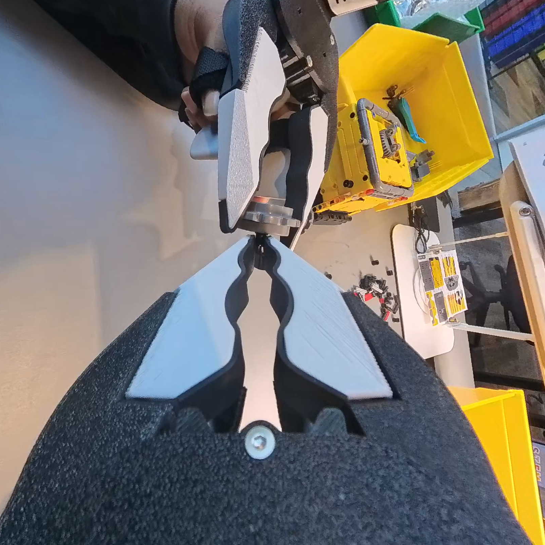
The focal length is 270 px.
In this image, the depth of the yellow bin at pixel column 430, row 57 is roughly 48.2 centimeters.
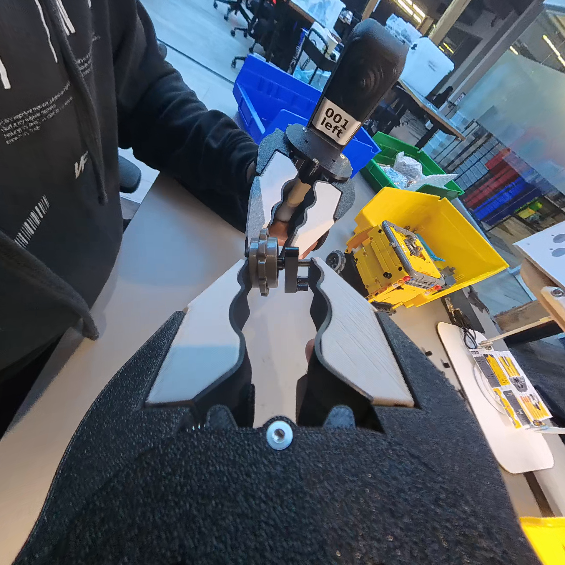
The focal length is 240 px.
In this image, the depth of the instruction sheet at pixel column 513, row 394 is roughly 41.3 centimeters.
